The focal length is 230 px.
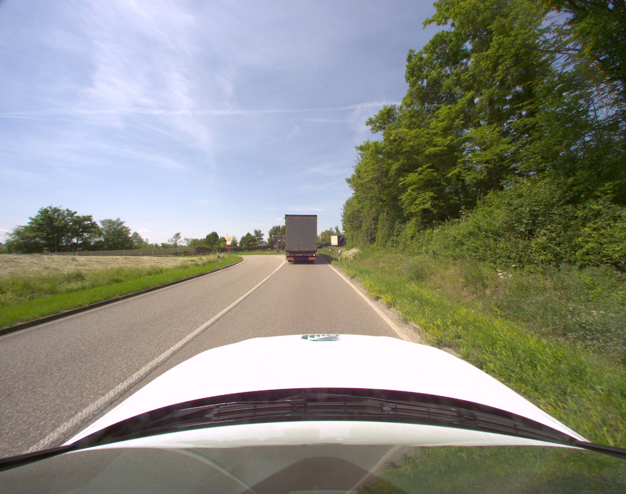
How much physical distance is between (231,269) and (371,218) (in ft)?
44.5

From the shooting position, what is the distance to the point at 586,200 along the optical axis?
5591 mm

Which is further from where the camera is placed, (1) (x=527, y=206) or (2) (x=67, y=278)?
(2) (x=67, y=278)

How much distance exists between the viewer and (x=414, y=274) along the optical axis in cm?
927

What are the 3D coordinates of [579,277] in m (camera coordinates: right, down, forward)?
(5.01, 0.61, 4.47)

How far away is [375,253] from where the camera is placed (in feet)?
63.2

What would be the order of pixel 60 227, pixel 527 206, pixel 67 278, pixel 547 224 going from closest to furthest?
pixel 547 224
pixel 527 206
pixel 67 278
pixel 60 227

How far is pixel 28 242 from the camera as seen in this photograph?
41.4m

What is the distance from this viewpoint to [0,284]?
271 inches

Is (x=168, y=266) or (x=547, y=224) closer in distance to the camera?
(x=547, y=224)

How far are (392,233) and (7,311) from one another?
56.4 ft

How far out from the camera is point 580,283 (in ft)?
14.5

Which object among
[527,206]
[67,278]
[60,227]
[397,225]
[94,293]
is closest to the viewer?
[527,206]

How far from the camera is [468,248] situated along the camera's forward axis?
843cm

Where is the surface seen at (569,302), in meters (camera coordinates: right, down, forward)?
(4.38, 0.97, 4.07)

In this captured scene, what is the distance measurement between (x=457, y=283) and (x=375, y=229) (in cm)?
1586

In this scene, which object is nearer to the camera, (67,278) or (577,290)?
(577,290)

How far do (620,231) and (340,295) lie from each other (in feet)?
19.4

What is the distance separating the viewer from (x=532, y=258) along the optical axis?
5.77m

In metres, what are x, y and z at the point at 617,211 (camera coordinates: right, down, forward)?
(5.86, -0.65, 4.57)

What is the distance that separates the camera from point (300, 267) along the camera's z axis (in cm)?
1663

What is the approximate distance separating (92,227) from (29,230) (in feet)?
27.8

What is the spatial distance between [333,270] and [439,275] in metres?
6.97
